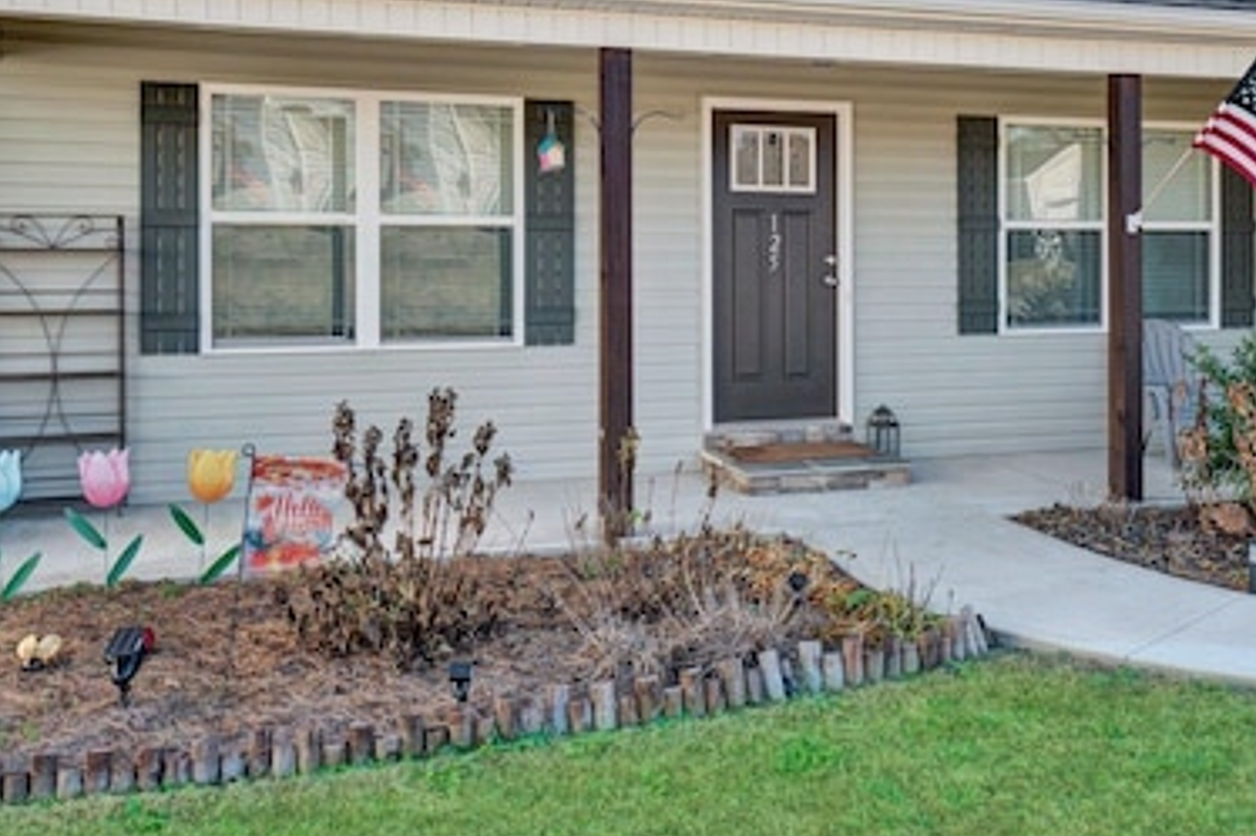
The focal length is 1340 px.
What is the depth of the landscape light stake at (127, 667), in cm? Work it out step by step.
Endpoints: (153, 629), (117, 702)
Actual span ≈ 25.0 cm
Span in pixels = √((153 - 117)² + (702 - 629)²) = 81 px
Depth = focal length × actual span / span in pixels = 1340 × 25.0 / 81 = 413.6 cm
